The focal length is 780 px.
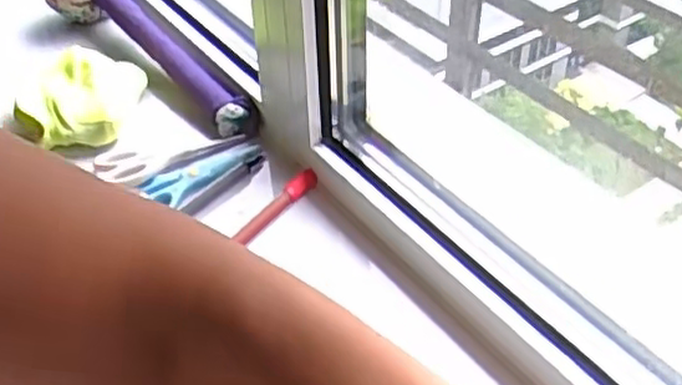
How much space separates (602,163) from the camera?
4.257 feet

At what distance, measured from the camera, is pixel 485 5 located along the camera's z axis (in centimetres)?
146.2

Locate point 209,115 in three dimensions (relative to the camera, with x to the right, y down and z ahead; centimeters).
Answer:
(-11.4, -6.8, 67.6)

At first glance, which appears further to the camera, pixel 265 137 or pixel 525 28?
pixel 525 28

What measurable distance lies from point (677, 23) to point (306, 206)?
0.821 metres

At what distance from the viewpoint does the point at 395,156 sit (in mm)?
610

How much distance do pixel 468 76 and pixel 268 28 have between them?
0.995 m

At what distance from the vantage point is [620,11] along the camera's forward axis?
50.70 inches

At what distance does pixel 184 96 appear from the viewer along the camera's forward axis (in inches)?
27.63

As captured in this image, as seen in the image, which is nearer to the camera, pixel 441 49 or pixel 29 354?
pixel 29 354

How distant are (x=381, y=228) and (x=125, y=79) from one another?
0.309 metres

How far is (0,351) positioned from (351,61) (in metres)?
0.589

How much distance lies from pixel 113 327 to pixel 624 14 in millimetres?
1223

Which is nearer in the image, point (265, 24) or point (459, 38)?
point (265, 24)

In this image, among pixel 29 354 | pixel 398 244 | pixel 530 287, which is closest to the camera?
pixel 29 354

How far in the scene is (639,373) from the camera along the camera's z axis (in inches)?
18.29

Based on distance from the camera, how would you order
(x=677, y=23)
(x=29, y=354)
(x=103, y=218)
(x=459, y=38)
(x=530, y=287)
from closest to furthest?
(x=29, y=354) → (x=103, y=218) → (x=530, y=287) → (x=677, y=23) → (x=459, y=38)

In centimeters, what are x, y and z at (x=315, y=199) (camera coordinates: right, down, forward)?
(-2.0, 0.5, 61.8)

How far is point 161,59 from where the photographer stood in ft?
2.384

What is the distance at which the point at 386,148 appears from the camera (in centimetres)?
61.8

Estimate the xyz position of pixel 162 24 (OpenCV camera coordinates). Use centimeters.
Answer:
(-17.7, -16.7, 76.9)

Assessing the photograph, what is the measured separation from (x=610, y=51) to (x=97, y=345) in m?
1.289

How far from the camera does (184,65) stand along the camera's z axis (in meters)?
0.703
